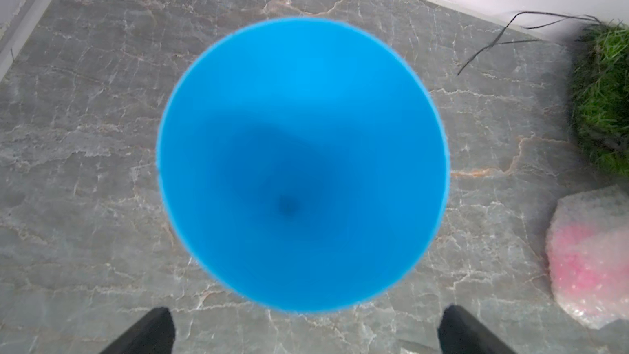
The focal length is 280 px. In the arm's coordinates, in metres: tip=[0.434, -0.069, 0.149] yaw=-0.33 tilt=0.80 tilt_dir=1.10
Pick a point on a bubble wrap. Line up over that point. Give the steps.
Bubble wrap: pixel (616, 252)
Spot straight below the gripper: (276, 291)
Error right in the image ≈ 0.244 m
Error up in the image ≈ 0.026 m
Image right, in the arm's axes = (cos(yaw), sin(yaw)) = (cos(-0.33), sin(-0.33)) = (0.946, -0.324)
Image up, in the arm's axes = (-sin(yaw), cos(yaw)) = (0.324, 0.946)
Move = error right × image right + error up × image up = 0.244 × (0.946, -0.324) + 0.026 × (0.324, 0.946) = (0.239, -0.054) m
Target = tip + move = (0.434, -0.069) + (0.239, -0.054) = (0.673, -0.123) m
Length of the move = √(0.239² + (-0.054)²) = 0.245 m
Lined up already (within 0.02 m)? 0.245 ≥ 0.02, so no
